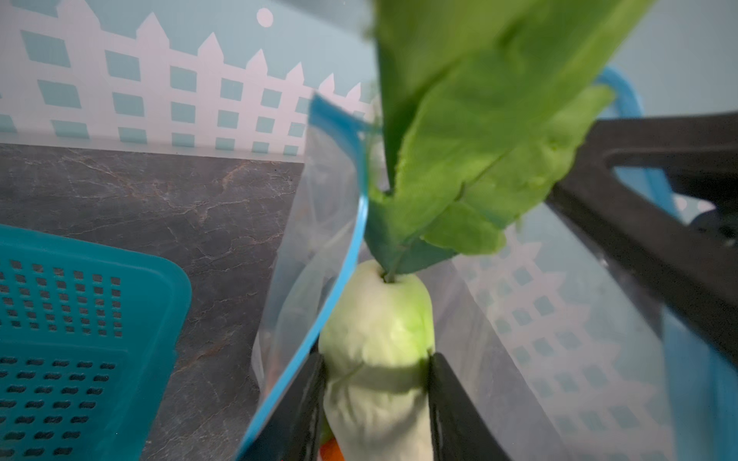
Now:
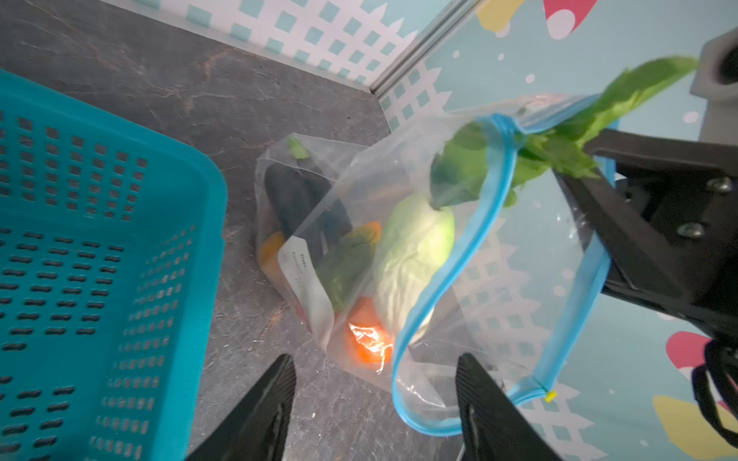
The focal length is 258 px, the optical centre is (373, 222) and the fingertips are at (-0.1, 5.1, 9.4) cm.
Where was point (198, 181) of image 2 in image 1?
[164, 287]
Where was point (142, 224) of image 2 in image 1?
[131, 339]
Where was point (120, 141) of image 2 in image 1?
[91, 265]
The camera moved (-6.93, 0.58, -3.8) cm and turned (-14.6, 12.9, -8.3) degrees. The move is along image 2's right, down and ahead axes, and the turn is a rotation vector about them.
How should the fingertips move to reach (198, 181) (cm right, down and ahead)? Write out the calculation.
Match in image 1: (164, 287)
Lens distortion: small
With the camera's turn undone = (164, 287) rotated by (14.6, -12.9, 8.3) degrees = (46, 185)
Disparity in x = 46 - 198 = -152 px
Pixels from centre = 46 - 373 = -327 px
Depth = (focal length × move right - pixels from centre × move ahead) / disparity = (258 × (-6.93) - (-327) × (-3.8)) / (-152) = (-1787.94 - 1242.6) / (-152) = -3030.54 / (-152) = 19.9 cm
Right of the camera ≈ -13.6 cm
Down from the camera ≈ -3.0 cm
Offset = (right, down, depth) - fingertips = (-13.6, -3.0, 19.9) - (-0.1, 5.1, 9.4) = (-13.5, -8.1, 10.5) cm
Would closing now pinch that exact spot? no
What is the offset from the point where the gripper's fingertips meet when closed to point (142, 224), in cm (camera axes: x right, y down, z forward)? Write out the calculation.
Match in image 1: (131, 339)
Lens distortion: small
With the camera's turn undone = (131, 339) rotated by (14.6, -12.9, 8.3) degrees = (3, 242)
Disparity in x = 3 - 142 = -139 px
Pixels from centre = 3 - 373 = -370 px
Depth = (focal length × move right - pixels from centre × move ahead) / disparity = (258 × (-6.93) - (-370) × (-3.8)) / (-139) = (-1787.94 - 1406) / (-139) = -3193.94 / (-139) = 23.0 cm
Right of the camera = (x - centre x) × depth / focal length = (142 - 373) × 23.0 / 258 = -20.6 cm
Down from the camera = (y - centre y) × depth / focal length = (224 - 222) × 23.0 / 258 = 0.2 cm
Offset = (right, down, depth) - fingertips = (-20.6, 0.2, 23.0) - (-0.1, 5.1, 9.4) = (-20.5, -4.9, 13.6) cm
Would closing now pinch that exact spot? no
